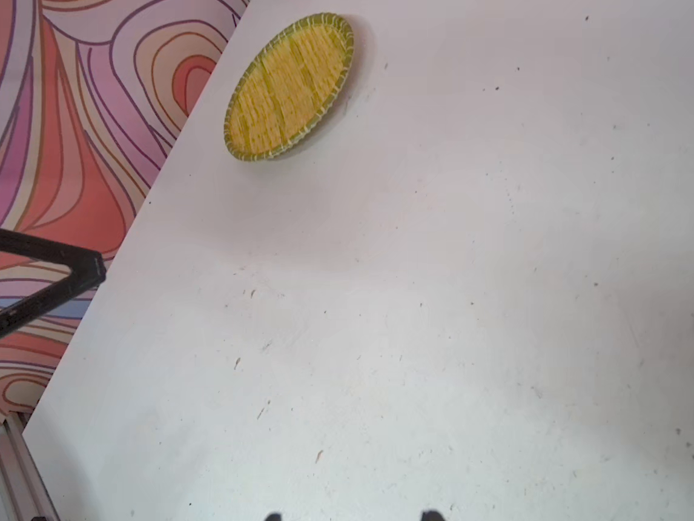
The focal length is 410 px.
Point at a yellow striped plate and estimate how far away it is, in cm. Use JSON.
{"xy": [292, 84], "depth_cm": 46.4}
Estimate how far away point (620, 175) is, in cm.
25.2
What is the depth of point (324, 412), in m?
0.306
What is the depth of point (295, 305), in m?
0.360
